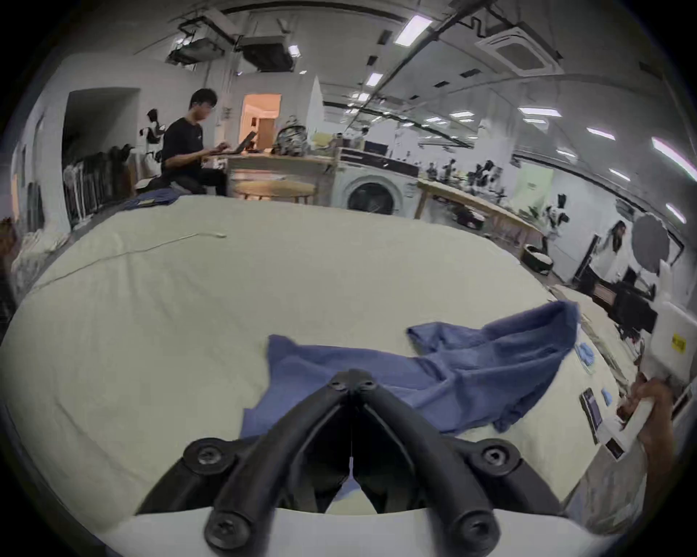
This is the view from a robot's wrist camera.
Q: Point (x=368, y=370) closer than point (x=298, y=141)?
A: yes
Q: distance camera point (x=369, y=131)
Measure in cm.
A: around 633 cm
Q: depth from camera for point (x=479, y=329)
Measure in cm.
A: around 38 cm
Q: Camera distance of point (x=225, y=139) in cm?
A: around 438 cm
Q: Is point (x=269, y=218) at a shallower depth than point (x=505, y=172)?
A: yes
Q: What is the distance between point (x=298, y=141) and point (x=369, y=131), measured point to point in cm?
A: around 682 cm
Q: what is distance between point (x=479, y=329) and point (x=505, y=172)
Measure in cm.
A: around 722 cm
